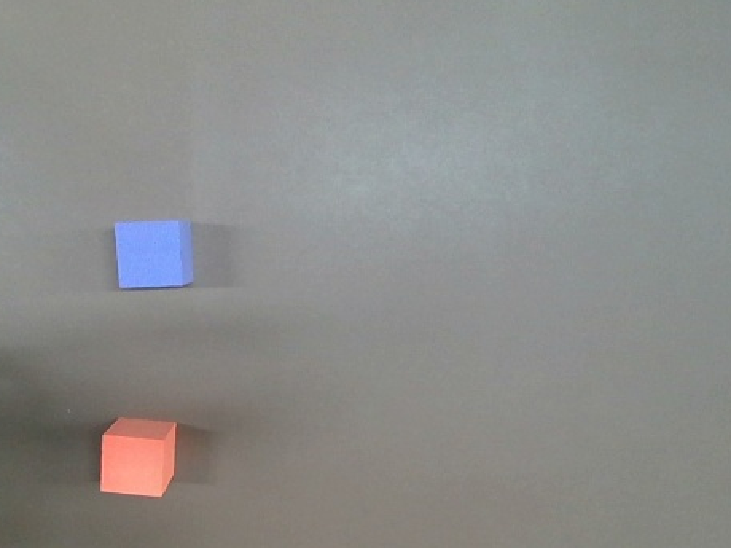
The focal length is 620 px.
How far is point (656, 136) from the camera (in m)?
0.582
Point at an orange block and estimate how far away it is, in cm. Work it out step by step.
Position in the image: (139, 448)
Opposite edges: (134, 495), (141, 418)
Size in the image = √((141 - 134)² + (495 - 418)²) = 77 px
Actual size ≈ 7.9 cm
Distance from the camera = focal length · actual size / size in the image = 620 · 7.9 / 77 = 63.6 cm
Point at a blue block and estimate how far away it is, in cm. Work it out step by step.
Position in the image: (152, 249)
Opposite edges: (117, 254), (191, 254)
Size in the image = 191 - 117 = 74 px
Actual size ≈ 6.9 cm
Distance from the camera = focal length · actual size / size in the image = 620 · 6.9 / 74 = 57.8 cm
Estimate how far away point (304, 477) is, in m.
0.666
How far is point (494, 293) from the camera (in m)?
0.619
